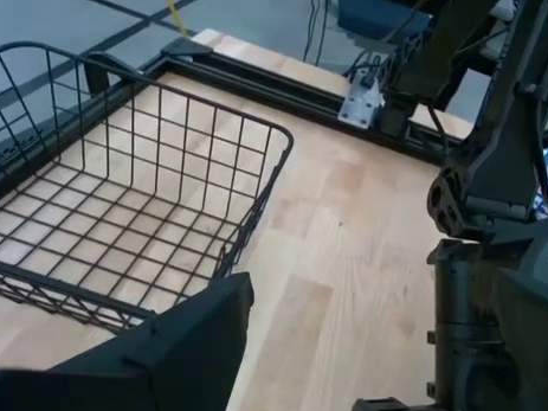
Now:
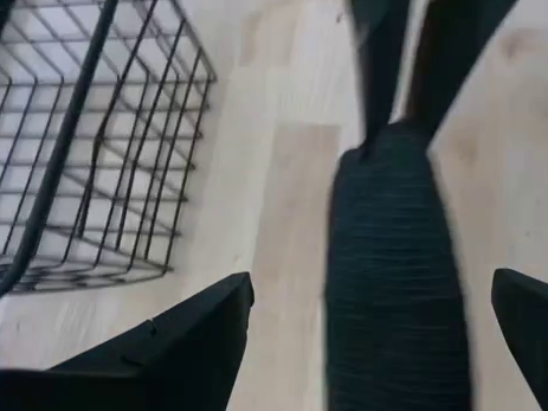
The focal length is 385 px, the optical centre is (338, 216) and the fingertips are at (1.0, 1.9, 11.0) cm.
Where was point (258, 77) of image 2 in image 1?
[282, 240]
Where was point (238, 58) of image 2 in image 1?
[270, 222]
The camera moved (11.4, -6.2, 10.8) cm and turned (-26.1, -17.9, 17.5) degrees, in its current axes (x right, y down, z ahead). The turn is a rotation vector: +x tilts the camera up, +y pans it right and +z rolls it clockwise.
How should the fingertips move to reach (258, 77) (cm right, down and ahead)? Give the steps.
In image 1: (282, 240)
Lens distortion: small
Without the rotation = (282, 240) rotated by (26.1, 17.9, -17.5) degrees = (386, 55)
Disparity in x = 386 − 258 = 128 px
Pixels from centre = 386 − 338 = 48 px
Depth = (focal length × move right − pixels from centre × move ahead) ÷ disparity = (385 × 11.4 − 48 × 10.8) ÷ 128 = (4389 − 518.4) ÷ 128 = 3870.6 ÷ 128 = 30.2 cm
Right of the camera = (x − centre x) × depth ÷ focal length = (258 − 338) × 30.2 ÷ 385 = -6.3 cm
Down from the camera = (y − centre y) × depth ÷ focal length = (77 − 216) × 30.2 ÷ 385 = -10.9 cm
Offset = (right, down, depth) − fingertips = (-6.3, -10.9, 30.2) − (1.0, 1.9, 11.0) = (-7.3, -12.8, 19.2) cm
Would the fingertips close on that exact spot? no
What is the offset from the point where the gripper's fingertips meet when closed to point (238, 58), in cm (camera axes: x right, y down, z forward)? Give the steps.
In image 1: (270, 222)
Lens distortion: small
Without the rotation = (270, 222) rotated by (26.1, 17.9, -17.5) degrees = (367, 40)
Disparity in x = 367 − 238 = 129 px
Pixels from centre = 367 − 338 = 29 px
Depth = (focal length × move right − pixels from centre × move ahead) ÷ disparity = (385 × 11.4 − 29 × 10.8) ÷ 129 = (4389 − 313.2) ÷ 129 = 4075.8 ÷ 129 = 31.6 cm
Right of the camera = (x − centre x) × depth ÷ focal length = (238 − 338) × 31.6 ÷ 385 = -8.2 cm
Down from the camera = (y − centre y) × depth ÷ focal length = (58 − 216) × 31.6 ÷ 385 = -13.0 cm
Offset = (right, down, depth) − fingertips = (-8.2, -13.0, 31.6) − (1.0, 1.9, 11.0) = (-9.2, -14.9, 20.6) cm
Would the fingertips close on that exact spot? no
